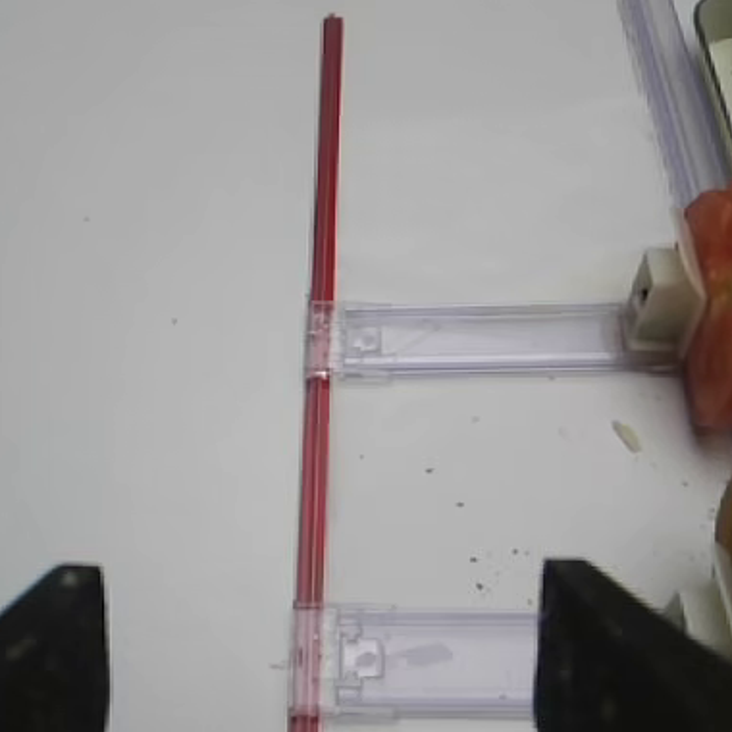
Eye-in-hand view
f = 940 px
The picture puts the red strip at a depth of 35.7 centimeters.
